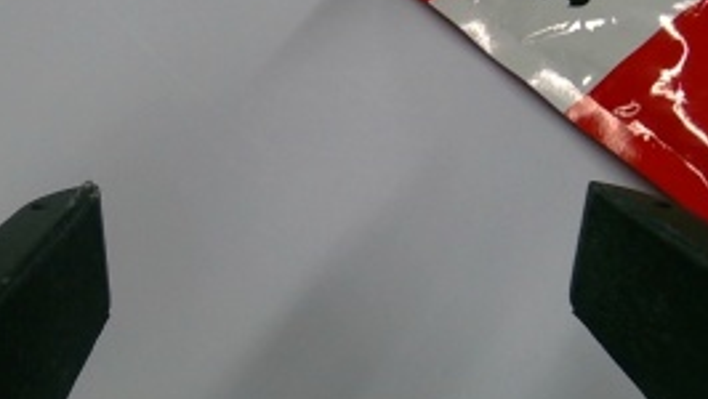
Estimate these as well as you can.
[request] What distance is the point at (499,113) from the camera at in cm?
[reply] 18.0 cm.
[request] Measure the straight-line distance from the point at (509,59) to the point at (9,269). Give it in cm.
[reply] 15.9 cm.
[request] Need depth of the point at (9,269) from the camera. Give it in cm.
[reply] 6.6 cm.
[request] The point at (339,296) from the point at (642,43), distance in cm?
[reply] 11.3 cm.
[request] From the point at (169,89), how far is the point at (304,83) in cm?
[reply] 4.7 cm.
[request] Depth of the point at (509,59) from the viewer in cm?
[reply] 18.6 cm.
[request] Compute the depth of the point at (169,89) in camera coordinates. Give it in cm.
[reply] 19.0 cm.
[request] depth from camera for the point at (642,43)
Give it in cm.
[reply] 17.5 cm.
